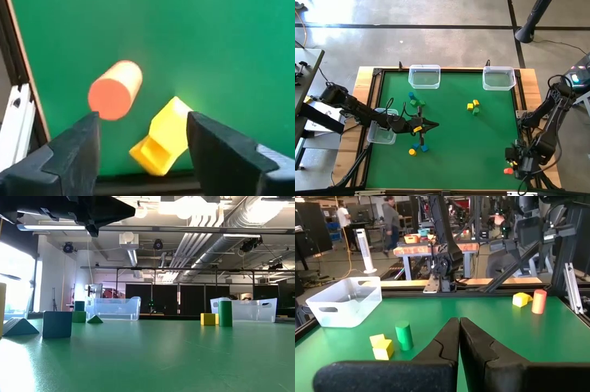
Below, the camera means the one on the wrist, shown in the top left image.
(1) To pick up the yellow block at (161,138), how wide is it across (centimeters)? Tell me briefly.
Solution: The yellow block at (161,138) has a width of 3.6 cm.
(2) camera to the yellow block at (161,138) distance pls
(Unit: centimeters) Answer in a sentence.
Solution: Along the camera's viewing axis, the yellow block at (161,138) is 20.3 cm out.
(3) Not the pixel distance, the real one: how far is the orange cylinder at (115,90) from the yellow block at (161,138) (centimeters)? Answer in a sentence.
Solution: The actual distance between the orange cylinder at (115,90) and the yellow block at (161,138) is close to 6.1 cm.
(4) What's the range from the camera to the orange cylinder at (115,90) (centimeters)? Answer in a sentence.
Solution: The depth at the orange cylinder at (115,90) is 17.2 cm.
